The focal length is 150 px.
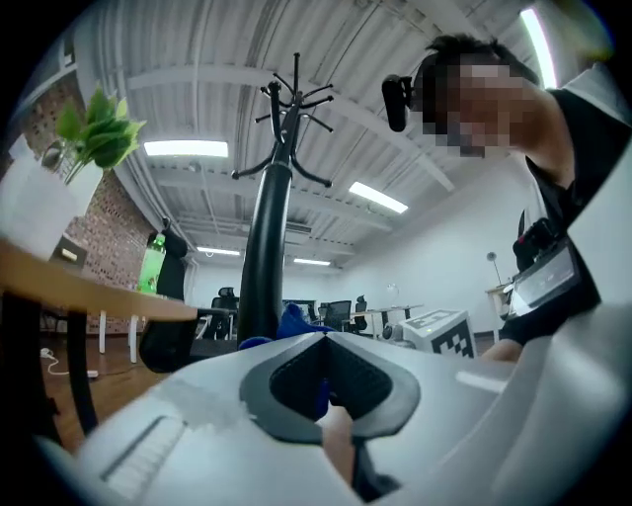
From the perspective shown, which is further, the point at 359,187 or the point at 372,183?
the point at 372,183

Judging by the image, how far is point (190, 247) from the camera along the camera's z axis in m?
3.658

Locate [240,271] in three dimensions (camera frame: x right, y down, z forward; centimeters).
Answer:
(-281.9, 45.4, 471.8)

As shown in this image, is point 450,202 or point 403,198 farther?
point 403,198

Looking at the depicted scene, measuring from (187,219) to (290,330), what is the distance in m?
4.249

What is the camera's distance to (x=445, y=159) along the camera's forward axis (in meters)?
1.935

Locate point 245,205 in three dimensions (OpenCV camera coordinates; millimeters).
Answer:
(-1687, -1166, 2938)

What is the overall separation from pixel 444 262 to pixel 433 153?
2033 mm

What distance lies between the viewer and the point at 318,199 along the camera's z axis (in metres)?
2.839

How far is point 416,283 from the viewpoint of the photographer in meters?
2.982

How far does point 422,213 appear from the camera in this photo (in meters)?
2.927

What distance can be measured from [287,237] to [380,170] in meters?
2.625

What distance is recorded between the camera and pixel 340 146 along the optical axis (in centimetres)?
193.5

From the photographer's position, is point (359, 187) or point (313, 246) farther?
point (313, 246)

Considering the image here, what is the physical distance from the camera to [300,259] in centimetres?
468.9

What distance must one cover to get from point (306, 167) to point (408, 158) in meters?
1.763

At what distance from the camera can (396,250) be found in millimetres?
3557

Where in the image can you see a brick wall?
(93, 237)
